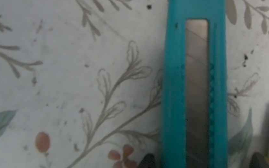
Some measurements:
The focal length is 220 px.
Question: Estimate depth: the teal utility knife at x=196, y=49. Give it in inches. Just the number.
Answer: 3.3

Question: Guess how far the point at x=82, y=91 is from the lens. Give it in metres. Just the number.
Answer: 0.105

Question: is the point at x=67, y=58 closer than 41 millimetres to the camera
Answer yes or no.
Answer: No.

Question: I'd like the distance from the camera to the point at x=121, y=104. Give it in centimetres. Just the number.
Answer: 10.4

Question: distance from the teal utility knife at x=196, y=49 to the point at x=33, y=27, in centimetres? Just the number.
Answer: 6.7

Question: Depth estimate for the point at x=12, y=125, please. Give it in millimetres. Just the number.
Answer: 111

